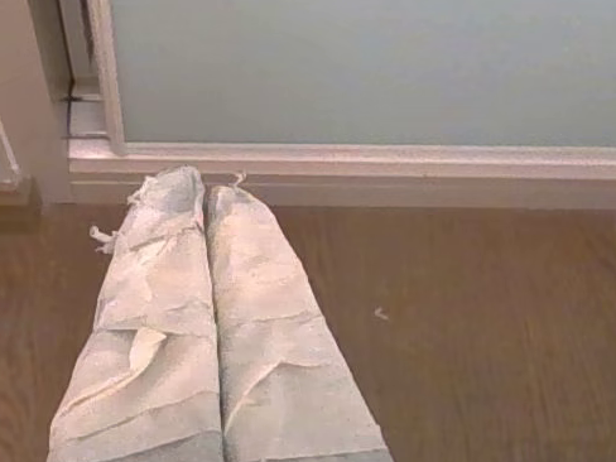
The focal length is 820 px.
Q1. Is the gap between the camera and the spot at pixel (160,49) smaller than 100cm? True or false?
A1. True

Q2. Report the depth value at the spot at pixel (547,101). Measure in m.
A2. 0.750m.

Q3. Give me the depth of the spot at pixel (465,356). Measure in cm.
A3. I'd say 79.6cm.

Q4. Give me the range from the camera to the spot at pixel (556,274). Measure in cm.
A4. It's about 84.8cm away.

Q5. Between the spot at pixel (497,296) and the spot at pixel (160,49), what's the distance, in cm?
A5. ~40.4cm

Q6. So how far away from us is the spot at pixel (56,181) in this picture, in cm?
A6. It's about 76.0cm away.

